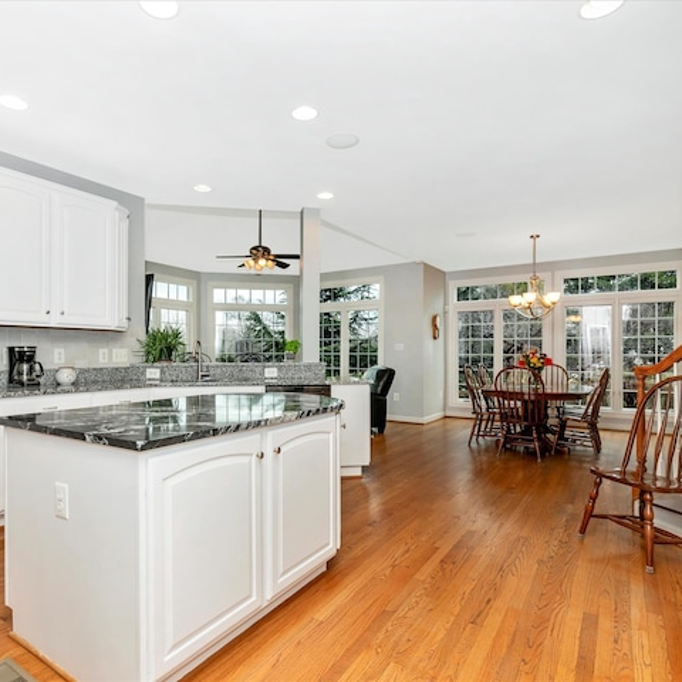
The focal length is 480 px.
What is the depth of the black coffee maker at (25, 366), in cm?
349.8
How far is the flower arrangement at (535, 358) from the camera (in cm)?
555.3
